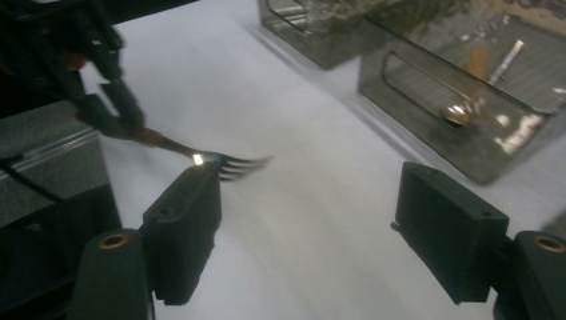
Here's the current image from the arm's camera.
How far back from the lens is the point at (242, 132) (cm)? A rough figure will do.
27 cm
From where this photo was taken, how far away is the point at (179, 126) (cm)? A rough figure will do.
28 cm
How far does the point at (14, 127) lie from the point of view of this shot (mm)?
1263 mm
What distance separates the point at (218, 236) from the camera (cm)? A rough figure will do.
21 cm
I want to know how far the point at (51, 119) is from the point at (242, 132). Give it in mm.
1424 mm
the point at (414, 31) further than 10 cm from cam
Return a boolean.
true
